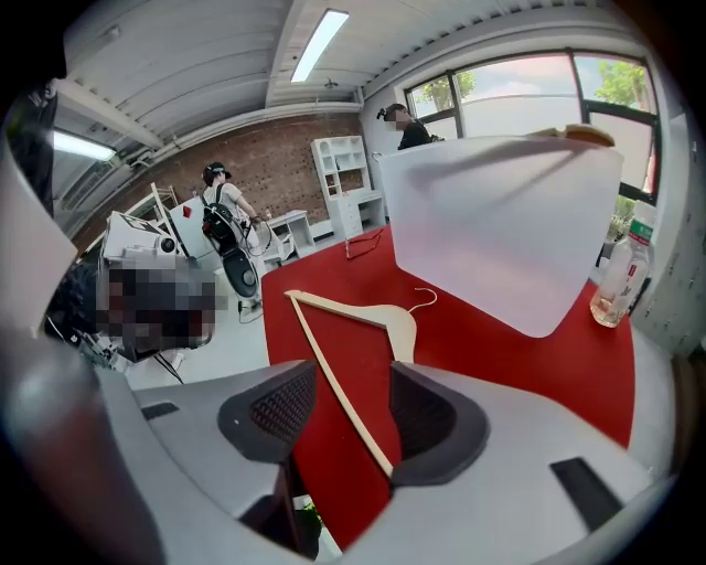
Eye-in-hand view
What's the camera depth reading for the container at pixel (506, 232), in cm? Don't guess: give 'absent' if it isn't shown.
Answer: 14.9
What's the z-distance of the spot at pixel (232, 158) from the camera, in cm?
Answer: 202.2
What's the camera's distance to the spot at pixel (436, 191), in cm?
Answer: 20.6
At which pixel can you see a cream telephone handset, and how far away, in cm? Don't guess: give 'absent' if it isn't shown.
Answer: absent
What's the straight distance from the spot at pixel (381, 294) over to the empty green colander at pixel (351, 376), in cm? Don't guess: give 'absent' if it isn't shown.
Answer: absent
